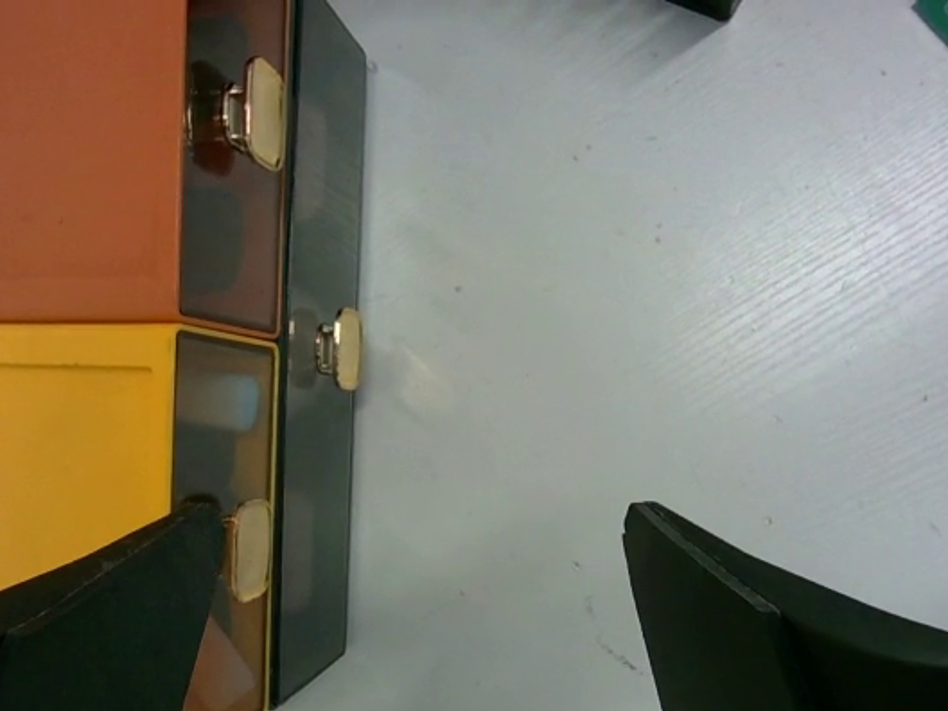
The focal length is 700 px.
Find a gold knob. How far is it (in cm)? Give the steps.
Location: (340, 340)
Endpoints: (339, 315), (339, 385)
Size in pixels = 385 − 315 = 70 px
Real size ≈ 3.2 cm
Depth = focal length × real size ÷ size in pixels = 700 × 3.2 ÷ 70 = 32.0 cm
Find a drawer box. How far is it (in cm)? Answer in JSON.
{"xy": [60, 175], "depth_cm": 24.7}
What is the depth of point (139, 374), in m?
0.238
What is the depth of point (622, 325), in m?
0.344
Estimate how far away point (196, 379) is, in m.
0.248
